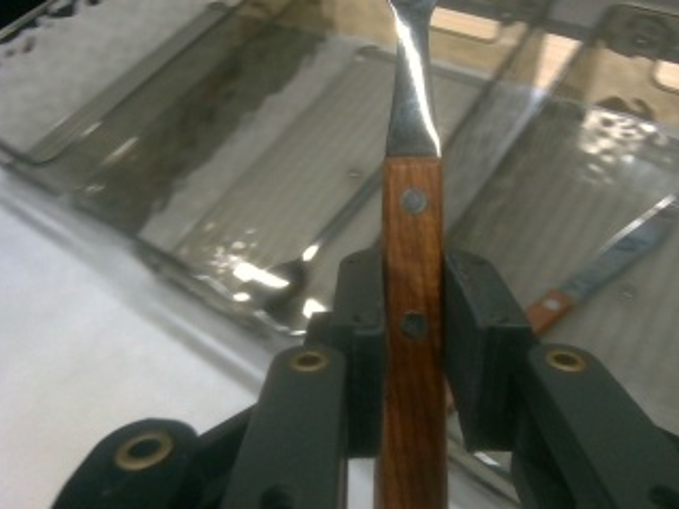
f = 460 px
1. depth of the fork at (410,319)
I'd say 3.4 in.
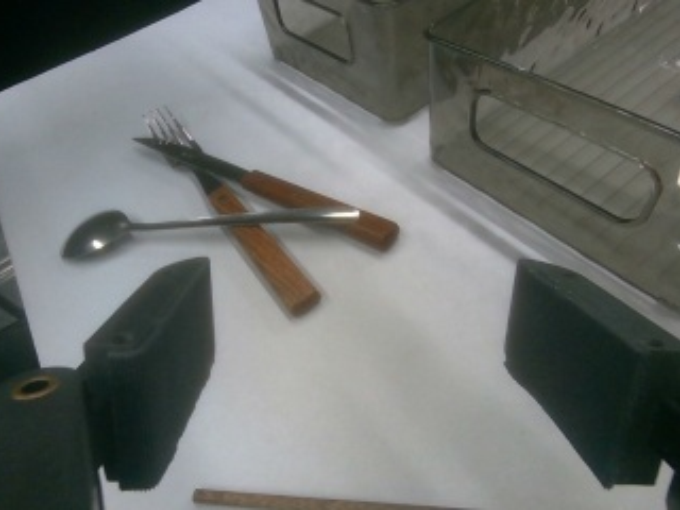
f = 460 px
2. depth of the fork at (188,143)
I'd say 12.5 in.
